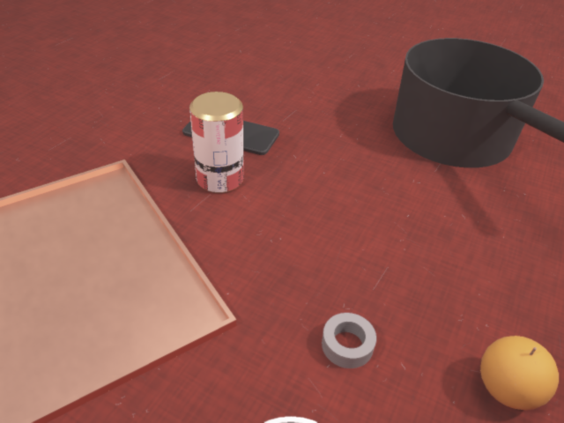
- What is the direct line distance between the surface at (x=158, y=326) and the pot near (x=463, y=119)?
[A] 27.8 cm
[B] 48.8 cm
[C] 15.8 cm
[D] 85.8 cm
- B
- What is the direct line distance between the can near (x=218, y=141) and the surface at (x=115, y=213)?
[A] 33.4 cm
[B] 68.7 cm
[C] 16.2 cm
[D] 7.9 cm
- C
- What is the direct line distance between the surface at (x=11, y=259) and the surface at (x=285, y=3)?
[A] 41.6 cm
[B] 89.8 cm
- B
- What is the direct line distance between the surface at (x=205, y=292) and the surface at (x=495, y=154)?
[A] 99.3 cm
[B] 47.7 cm
[C] 206.8 cm
- B
